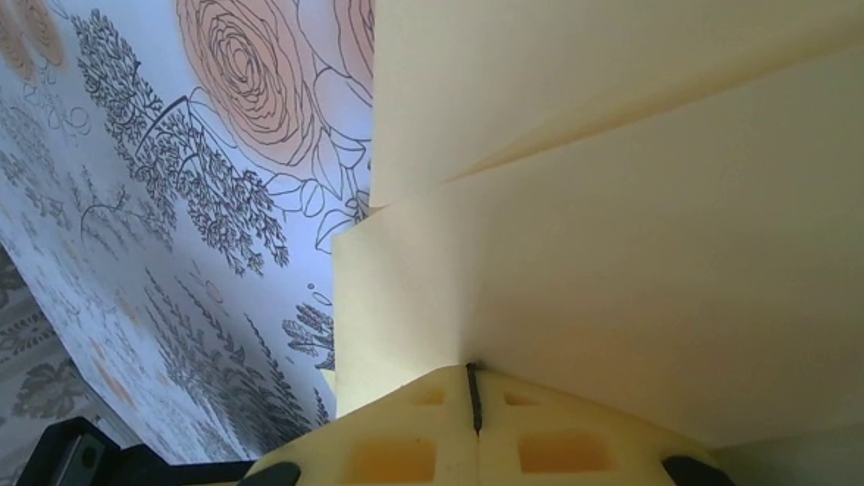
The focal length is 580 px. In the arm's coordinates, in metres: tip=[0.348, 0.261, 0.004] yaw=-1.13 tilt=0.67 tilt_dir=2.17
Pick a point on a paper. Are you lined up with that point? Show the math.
Paper: pixel (661, 204)
Going straight down, the gripper lands at: (482, 392)
Gap right in the picture ≈ 0.023 m
Gap up in the picture ≈ 0.047 m
Picture right, in the arm's axes = (cos(yaw), sin(yaw)) = (cos(-1.13), sin(-1.13)) = (0.427, -0.904)
Picture up, in the arm's axes = (-sin(yaw), cos(yaw)) = (0.904, 0.427)
Move = gap right · picture right + gap up · picture up = 0.023 · (0.427, -0.904) + 0.047 · (0.904, 0.427) = (0.052, -0.001) m
New position = tip + move = (0.348, 0.261) + (0.052, -0.001) = (0.400, 0.260) m
Distance to move = √(0.052² + (-0.001)²) = 0.052 m
Lined up (within 0.02 m)? 0.052 ≥ 0.02, so no
